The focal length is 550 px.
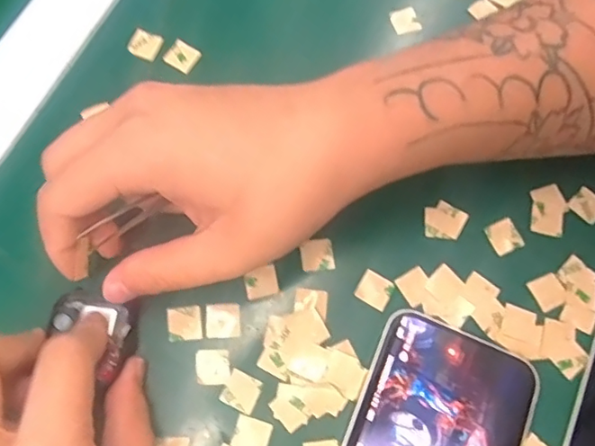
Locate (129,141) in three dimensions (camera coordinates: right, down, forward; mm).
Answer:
(-59, -28, 189)

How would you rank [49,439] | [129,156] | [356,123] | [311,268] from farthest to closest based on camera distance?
1. [311,268]
2. [356,123]
3. [129,156]
4. [49,439]

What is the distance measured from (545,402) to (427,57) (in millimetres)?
163

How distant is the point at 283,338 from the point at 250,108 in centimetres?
10.6

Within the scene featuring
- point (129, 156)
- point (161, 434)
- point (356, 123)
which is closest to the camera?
point (129, 156)

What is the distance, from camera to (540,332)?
267 millimetres

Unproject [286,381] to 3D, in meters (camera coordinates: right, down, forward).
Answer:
(-0.005, 0.071, 0.248)

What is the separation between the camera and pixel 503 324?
26.7 cm

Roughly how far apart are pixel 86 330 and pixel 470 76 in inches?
7.27

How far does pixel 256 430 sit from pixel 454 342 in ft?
0.316

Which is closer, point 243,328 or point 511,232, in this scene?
point 243,328

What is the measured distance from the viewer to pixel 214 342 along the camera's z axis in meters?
0.251

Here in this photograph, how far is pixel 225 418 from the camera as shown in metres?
0.241

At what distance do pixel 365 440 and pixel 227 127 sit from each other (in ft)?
0.467

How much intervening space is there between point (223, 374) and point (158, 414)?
1.30 inches

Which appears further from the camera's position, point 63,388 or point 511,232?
point 511,232

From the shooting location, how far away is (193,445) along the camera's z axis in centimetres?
23.6

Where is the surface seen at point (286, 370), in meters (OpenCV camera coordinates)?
(-0.005, 0.067, 0.249)

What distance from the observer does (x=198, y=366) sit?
0.246 meters

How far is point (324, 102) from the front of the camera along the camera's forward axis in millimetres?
223

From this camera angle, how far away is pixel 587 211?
0.290 metres

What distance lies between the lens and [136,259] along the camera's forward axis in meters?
0.218

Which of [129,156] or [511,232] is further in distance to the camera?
[511,232]
